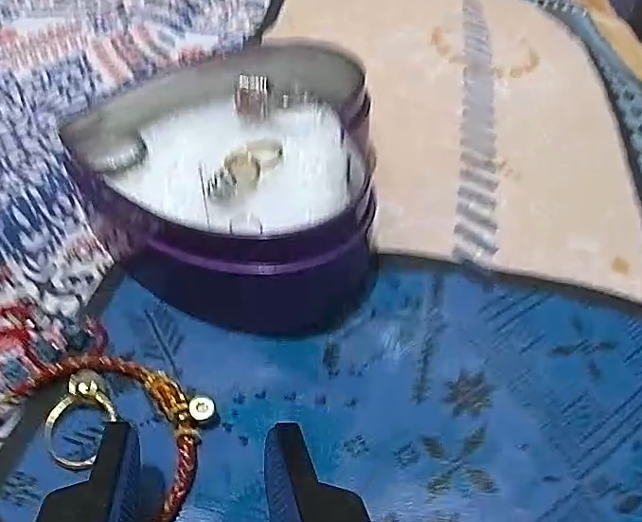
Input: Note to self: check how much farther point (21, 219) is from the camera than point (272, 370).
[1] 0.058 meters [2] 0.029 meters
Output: 2
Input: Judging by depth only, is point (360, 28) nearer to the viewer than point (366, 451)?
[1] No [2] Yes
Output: 1
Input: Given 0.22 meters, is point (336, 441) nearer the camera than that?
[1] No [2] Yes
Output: 2
